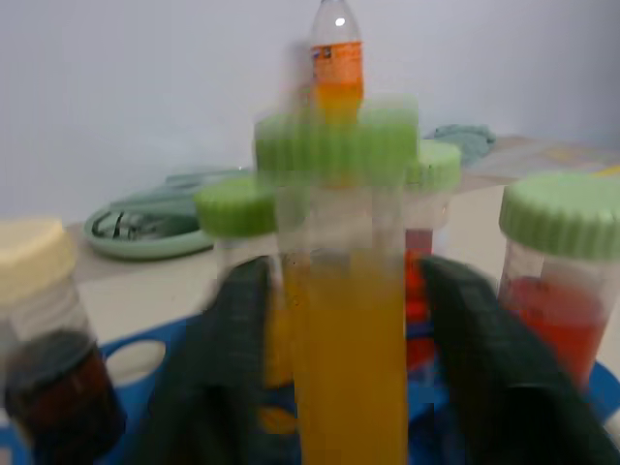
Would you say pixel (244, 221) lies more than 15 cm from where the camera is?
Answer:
Nope.
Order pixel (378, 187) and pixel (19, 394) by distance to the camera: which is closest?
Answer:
Pixel (378, 187).
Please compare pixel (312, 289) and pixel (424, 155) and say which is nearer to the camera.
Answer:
Pixel (312, 289).
